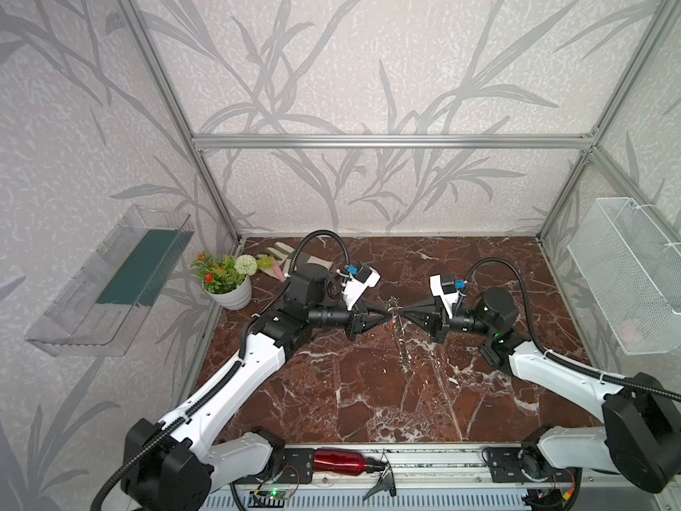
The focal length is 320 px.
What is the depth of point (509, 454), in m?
0.767
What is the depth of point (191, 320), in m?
1.008
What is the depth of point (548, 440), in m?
0.625
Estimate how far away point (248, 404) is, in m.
0.848
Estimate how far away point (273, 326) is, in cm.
55.0
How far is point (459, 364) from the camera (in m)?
0.919
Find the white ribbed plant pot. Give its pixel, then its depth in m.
(238, 298), 0.978 m
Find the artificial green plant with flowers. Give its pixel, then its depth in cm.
(222, 273), 88.4 cm
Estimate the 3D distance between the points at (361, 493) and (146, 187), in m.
0.894
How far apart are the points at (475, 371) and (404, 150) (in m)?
0.698
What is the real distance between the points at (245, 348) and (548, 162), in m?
1.058
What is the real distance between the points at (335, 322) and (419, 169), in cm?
66.0
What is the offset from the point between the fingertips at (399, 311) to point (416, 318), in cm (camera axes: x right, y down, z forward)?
3.8, 1.7, 0.4
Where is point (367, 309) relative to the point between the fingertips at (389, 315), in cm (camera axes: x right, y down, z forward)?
-4.7, -2.0, -4.6
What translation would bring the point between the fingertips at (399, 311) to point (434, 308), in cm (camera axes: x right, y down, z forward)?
7.0, -0.9, -3.3
